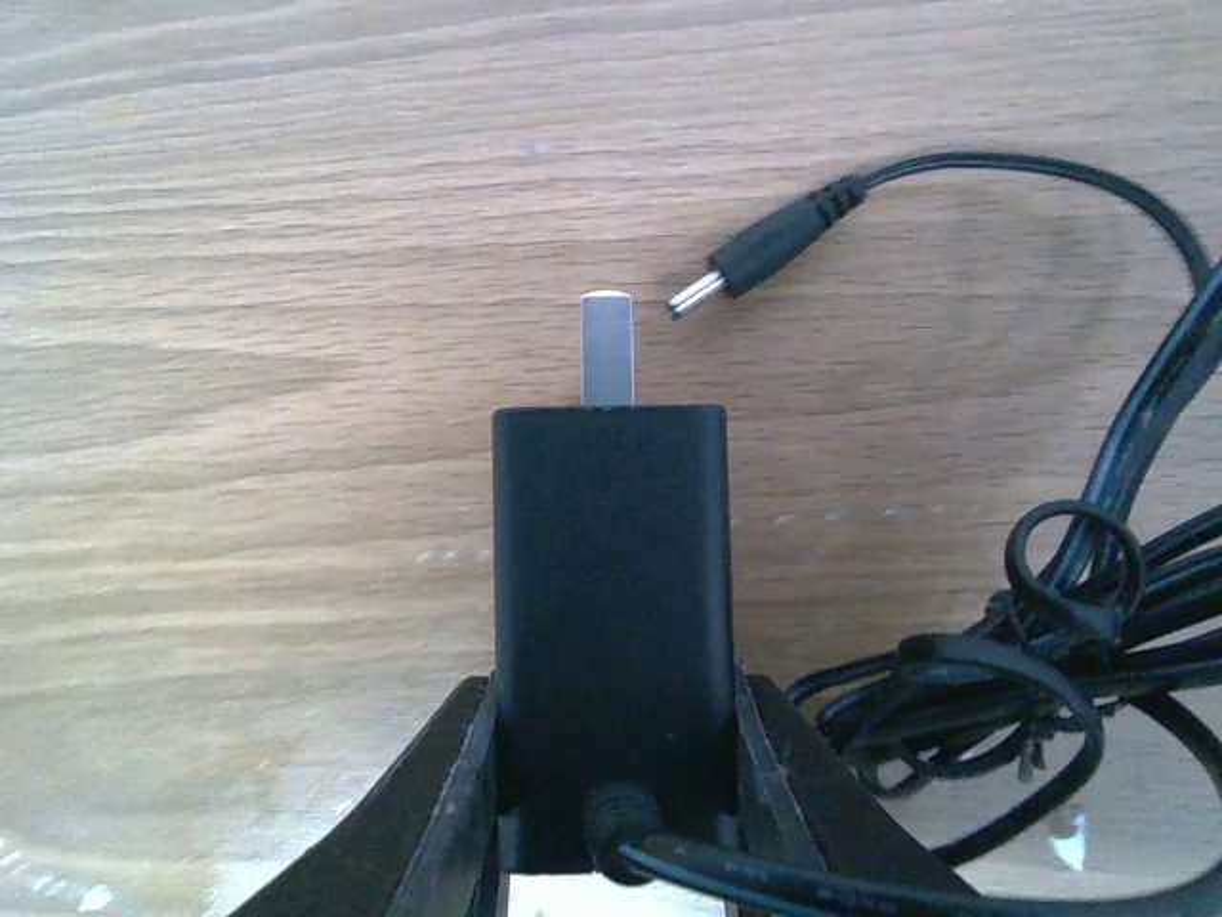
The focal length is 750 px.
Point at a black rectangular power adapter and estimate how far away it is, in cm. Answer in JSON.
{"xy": [608, 488], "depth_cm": 8.6}
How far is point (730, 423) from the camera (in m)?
0.12
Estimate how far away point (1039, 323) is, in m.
0.11
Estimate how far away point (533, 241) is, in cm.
12.4
